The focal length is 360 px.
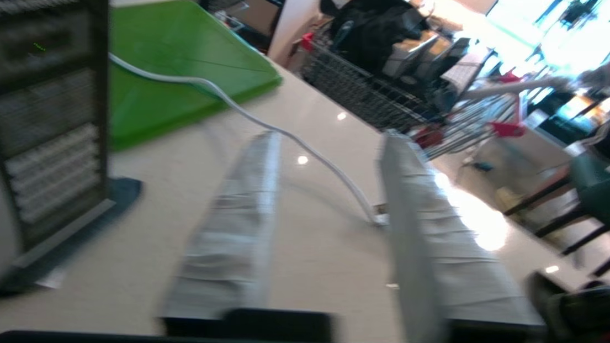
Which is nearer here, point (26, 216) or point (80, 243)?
point (26, 216)

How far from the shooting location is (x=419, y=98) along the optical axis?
111.5cm

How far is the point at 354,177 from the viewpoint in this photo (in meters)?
0.612

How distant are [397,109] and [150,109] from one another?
834 millimetres

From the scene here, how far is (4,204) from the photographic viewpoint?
248mm

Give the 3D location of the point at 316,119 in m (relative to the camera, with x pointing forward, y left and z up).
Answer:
(0.677, -0.021, 0.099)

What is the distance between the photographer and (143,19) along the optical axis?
0.651 metres

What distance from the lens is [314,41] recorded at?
1.200 meters

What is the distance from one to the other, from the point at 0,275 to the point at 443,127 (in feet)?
3.629

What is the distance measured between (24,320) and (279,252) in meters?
0.271

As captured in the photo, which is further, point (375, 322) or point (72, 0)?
point (375, 322)

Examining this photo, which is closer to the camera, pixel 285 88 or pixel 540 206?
pixel 285 88

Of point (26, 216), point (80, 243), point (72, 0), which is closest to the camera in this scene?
point (72, 0)

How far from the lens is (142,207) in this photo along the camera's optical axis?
0.432 m

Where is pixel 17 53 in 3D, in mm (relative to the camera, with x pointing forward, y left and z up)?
(200, 169, 69)

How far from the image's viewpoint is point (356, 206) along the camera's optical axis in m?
0.569

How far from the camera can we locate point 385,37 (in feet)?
3.631

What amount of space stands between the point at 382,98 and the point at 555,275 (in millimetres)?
694

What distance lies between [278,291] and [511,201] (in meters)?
2.423

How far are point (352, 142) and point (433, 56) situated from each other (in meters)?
0.633

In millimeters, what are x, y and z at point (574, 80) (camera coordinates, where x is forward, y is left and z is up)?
(1086, -819, 277)

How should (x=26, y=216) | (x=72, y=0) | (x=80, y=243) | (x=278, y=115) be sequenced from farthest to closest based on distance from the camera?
(x=278, y=115) > (x=80, y=243) > (x=26, y=216) > (x=72, y=0)

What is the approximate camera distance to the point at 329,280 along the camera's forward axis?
470mm
